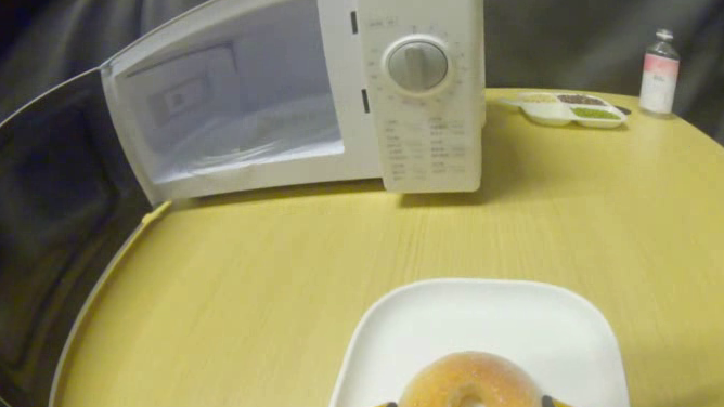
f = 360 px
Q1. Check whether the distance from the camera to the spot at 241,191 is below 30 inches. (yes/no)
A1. yes

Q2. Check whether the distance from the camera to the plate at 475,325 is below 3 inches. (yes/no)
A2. no

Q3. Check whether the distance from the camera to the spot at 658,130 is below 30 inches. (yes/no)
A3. yes

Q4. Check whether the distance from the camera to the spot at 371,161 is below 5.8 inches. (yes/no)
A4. no

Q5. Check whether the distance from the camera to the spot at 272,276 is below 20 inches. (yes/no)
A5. yes

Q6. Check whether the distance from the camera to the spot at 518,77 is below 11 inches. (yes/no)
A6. no

